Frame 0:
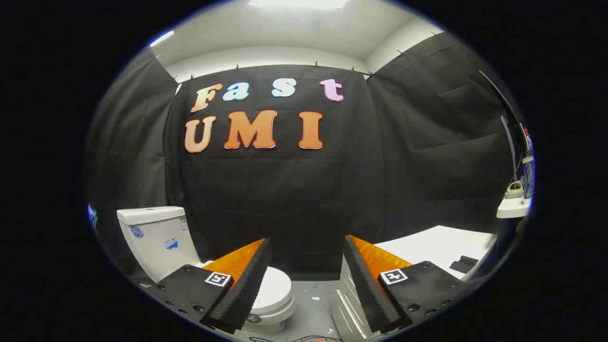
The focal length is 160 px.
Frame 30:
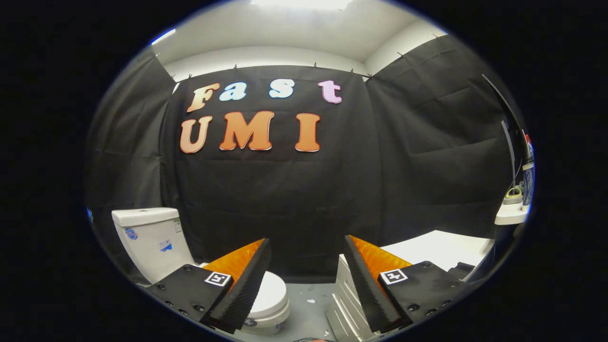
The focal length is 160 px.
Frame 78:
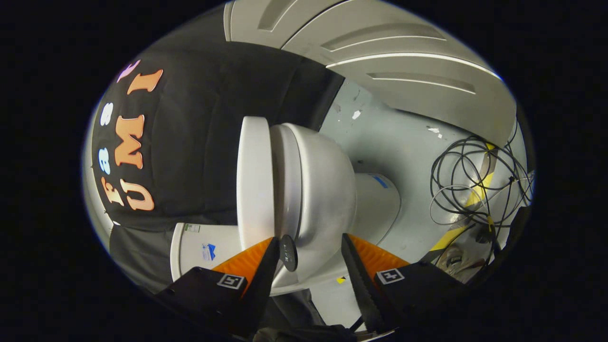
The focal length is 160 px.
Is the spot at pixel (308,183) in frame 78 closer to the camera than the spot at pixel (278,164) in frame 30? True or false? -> True.
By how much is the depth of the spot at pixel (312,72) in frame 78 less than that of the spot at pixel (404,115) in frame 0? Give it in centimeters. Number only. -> 14.8
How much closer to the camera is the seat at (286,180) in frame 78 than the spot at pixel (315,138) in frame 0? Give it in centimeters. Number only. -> 100.1
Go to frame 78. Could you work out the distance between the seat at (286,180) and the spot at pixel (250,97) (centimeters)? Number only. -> 87.7
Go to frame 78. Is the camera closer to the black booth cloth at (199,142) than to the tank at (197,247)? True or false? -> False.
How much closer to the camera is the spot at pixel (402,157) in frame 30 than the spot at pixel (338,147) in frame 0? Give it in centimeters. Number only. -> 19.2
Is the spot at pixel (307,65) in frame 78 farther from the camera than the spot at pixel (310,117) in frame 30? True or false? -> False.
